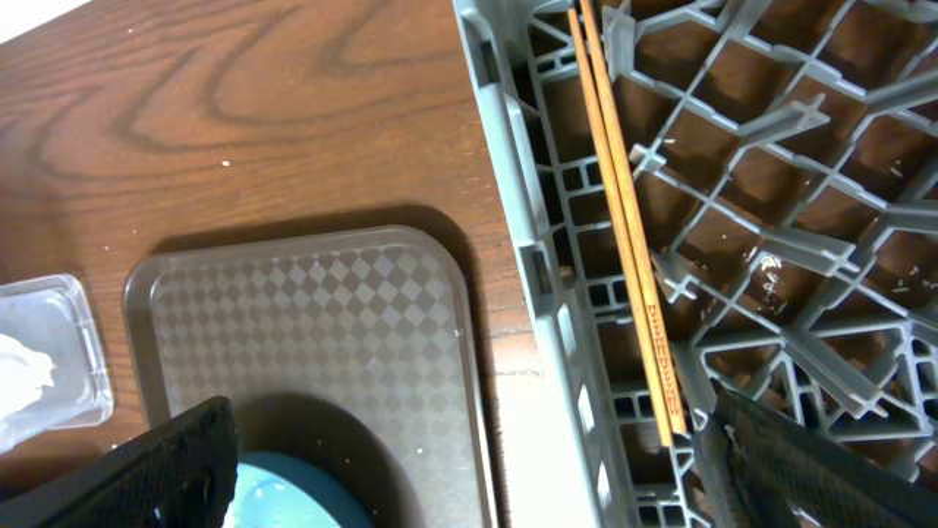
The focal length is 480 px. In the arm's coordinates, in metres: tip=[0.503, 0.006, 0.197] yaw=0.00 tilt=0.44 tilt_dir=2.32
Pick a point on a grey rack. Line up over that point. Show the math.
Grey rack: pixel (868, 402)
Going straight down, the gripper lands at: (543, 321)
Error right in the picture ≈ 0.115 m
Error up in the picture ≈ -0.022 m
Picture right, in the arm's axes = (cos(yaw), sin(yaw)) = (cos(0.00), sin(0.00)) = (1.000, 0.000)
Picture up, in the arm's axes = (-sin(yaw), cos(yaw)) = (0.000, 1.000)
Move = error right * picture right + error up * picture up = 0.115 * (1.000, 0.000) + (-0.022) * (0.000, 1.000) = (0.115, -0.022) m
Goal = tip + move = (0.503, 0.006) + (0.115, -0.022) = (0.618, -0.016) m
Length of the move = sqrt(0.115^2 + (-0.022)^2) = 0.117 m
Already lined up (within 0.02 m)? 0.117 >= 0.02, so no
